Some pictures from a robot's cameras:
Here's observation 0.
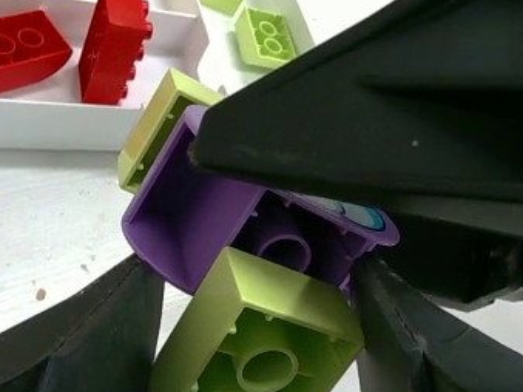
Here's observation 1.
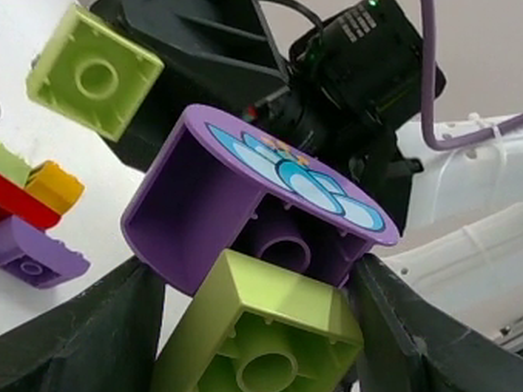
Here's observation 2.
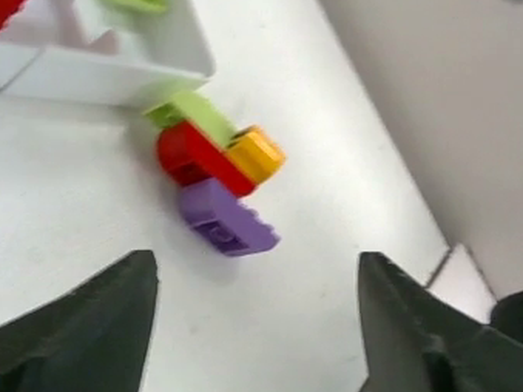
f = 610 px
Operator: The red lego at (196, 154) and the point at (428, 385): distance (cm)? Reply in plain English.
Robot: The vector from the red lego at (196, 154) to the point at (428, 385) has a length of 28.9 cm.
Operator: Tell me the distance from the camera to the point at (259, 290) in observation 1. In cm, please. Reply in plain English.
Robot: Measured from the camera, the point at (259, 290) in observation 1 is 11.9 cm away.
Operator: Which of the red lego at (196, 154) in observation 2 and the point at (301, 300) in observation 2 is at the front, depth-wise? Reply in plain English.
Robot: Between the red lego at (196, 154) in observation 2 and the point at (301, 300) in observation 2, the one closer to the camera is the red lego at (196, 154) in observation 2.
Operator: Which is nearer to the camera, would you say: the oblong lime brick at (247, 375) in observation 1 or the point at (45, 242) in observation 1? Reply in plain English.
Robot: Between the oblong lime brick at (247, 375) in observation 1 and the point at (45, 242) in observation 1, the one more in the foreground is the oblong lime brick at (247, 375) in observation 1.
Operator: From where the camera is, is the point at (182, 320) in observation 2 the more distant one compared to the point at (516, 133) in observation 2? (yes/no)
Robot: No.
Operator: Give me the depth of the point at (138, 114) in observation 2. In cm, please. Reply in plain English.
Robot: Looking through the camera, the point at (138, 114) in observation 2 is about 38.6 cm away.
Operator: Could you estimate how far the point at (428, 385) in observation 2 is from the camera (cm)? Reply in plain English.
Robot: The z-distance from the camera to the point at (428, 385) in observation 2 is 8.1 cm.
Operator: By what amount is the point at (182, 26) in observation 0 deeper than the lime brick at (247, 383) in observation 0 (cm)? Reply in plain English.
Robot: Along the depth axis, the point at (182, 26) in observation 0 lies beyond the lime brick at (247, 383) in observation 0 by 24.9 cm.
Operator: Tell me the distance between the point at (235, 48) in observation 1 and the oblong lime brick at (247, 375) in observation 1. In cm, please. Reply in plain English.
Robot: The estimated distance from the oblong lime brick at (247, 375) in observation 1 to the point at (235, 48) in observation 1 is 16.5 cm.
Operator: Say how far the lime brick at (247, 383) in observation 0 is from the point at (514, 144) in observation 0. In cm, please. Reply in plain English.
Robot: distance from the lime brick at (247, 383) in observation 0 to the point at (514, 144) in observation 0 is roughly 7.2 cm
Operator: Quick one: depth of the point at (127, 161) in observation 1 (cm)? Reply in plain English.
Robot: The point at (127, 161) in observation 1 appears at a camera distance of 27.1 cm.
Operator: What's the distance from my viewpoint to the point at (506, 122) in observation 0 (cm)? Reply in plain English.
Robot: Relative to the camera, the point at (506, 122) in observation 0 sits at a depth of 11.4 cm.
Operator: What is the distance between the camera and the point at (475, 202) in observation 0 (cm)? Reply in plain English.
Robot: From where the picture was taken, the point at (475, 202) in observation 0 is about 10.5 cm away.
